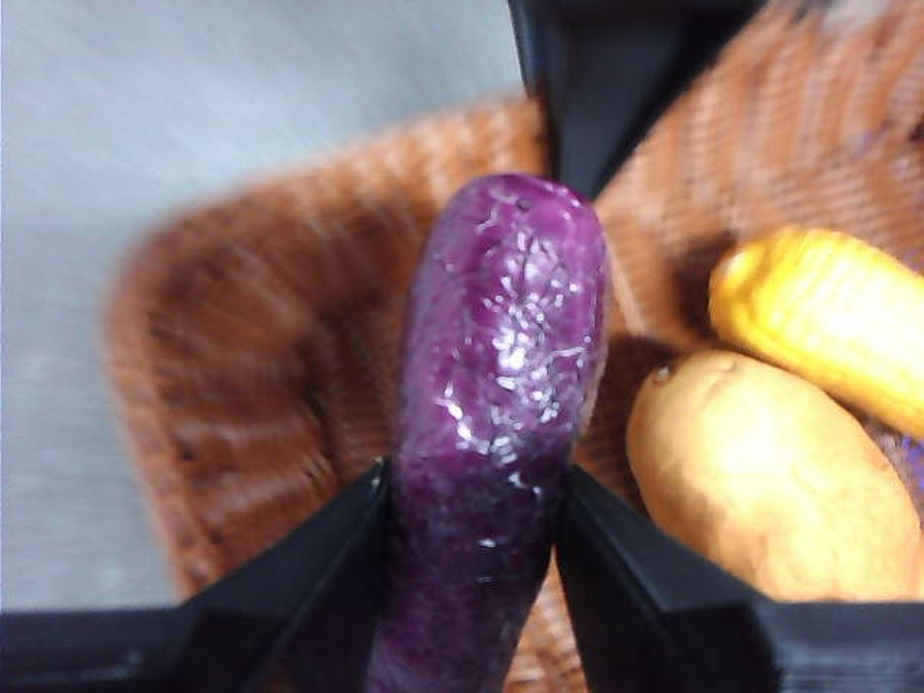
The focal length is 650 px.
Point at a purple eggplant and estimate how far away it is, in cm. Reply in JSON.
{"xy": [506, 345], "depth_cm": 9.9}
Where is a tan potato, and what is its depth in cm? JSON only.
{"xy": [755, 468], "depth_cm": 17.5}
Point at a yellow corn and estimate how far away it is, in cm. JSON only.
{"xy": [810, 299], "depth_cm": 19.8}
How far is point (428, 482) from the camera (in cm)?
10.6
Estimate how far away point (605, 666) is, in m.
0.10
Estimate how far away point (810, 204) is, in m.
0.25
